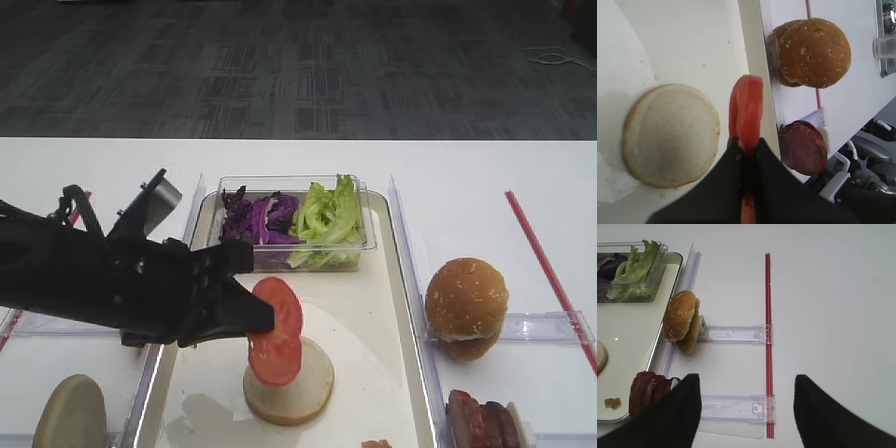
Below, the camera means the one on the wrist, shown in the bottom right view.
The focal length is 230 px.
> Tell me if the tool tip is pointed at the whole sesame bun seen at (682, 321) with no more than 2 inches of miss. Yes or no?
no
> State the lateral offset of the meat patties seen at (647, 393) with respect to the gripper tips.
12.0 centimeters left, more or less.
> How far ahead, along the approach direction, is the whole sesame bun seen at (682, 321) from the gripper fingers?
Around 19.5 centimeters forward.
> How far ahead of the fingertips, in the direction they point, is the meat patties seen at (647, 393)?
12.5 centimeters ahead.
